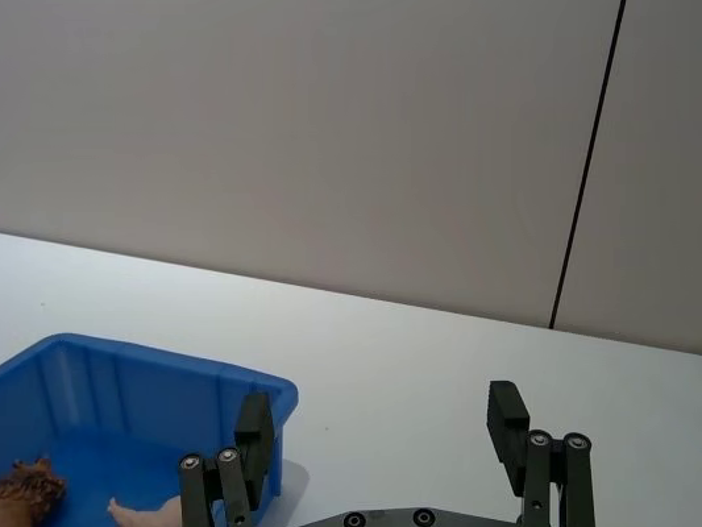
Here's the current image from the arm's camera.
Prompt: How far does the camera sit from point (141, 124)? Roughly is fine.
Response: The depth of point (141, 124) is 58 cm.

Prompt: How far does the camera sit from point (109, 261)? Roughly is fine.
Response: The depth of point (109, 261) is 63 cm.

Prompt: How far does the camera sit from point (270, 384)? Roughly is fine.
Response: The depth of point (270, 384) is 31 cm.

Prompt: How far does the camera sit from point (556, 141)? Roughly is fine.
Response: The depth of point (556, 141) is 47 cm.

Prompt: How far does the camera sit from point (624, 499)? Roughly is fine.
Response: The depth of point (624, 499) is 33 cm.

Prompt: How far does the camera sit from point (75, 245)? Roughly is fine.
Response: The depth of point (75, 245) is 67 cm.

